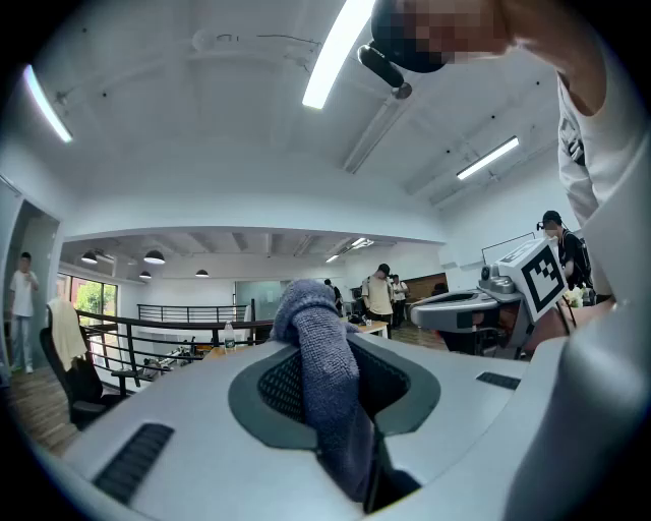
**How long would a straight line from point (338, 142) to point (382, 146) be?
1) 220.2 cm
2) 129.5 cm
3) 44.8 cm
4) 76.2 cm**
4) 76.2 cm

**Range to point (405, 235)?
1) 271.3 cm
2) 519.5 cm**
1) 271.3 cm

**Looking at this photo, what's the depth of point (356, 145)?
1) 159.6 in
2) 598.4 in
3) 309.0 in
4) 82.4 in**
4) 82.4 in

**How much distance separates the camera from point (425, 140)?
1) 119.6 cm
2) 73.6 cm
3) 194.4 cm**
3) 194.4 cm

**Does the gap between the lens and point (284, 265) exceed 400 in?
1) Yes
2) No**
2) No

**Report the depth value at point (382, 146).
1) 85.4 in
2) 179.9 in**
1) 85.4 in

